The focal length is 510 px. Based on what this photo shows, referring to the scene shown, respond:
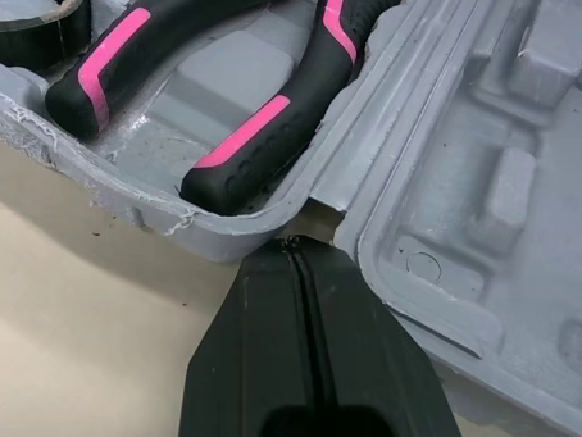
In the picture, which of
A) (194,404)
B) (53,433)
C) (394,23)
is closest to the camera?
(194,404)

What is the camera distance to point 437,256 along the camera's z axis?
11.0cm

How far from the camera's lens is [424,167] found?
12.3 centimetres

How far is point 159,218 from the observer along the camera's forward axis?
91mm

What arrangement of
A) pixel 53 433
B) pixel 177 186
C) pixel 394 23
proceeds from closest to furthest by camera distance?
pixel 53 433 < pixel 177 186 < pixel 394 23

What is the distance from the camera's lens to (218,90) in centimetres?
12.1

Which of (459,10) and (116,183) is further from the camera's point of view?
(459,10)

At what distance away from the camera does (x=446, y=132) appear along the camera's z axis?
13.2cm

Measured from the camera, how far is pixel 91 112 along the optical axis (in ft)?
0.333

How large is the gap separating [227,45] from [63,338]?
82mm

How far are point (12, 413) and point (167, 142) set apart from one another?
0.063 metres

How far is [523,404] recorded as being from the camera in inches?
3.22

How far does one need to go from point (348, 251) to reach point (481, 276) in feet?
0.117

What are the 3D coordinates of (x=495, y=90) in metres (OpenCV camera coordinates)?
(0.056, -0.035, 0.142)

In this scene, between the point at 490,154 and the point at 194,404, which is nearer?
the point at 194,404

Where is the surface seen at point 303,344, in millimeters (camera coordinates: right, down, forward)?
(1, 16, 65)

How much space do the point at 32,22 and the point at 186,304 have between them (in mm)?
72

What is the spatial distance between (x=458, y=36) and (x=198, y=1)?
0.222 feet

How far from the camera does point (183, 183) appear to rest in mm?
98

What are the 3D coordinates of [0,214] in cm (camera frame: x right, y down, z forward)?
(-6.0, -0.1, 10.0)

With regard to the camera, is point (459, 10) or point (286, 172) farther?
point (459, 10)

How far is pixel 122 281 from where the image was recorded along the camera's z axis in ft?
0.322
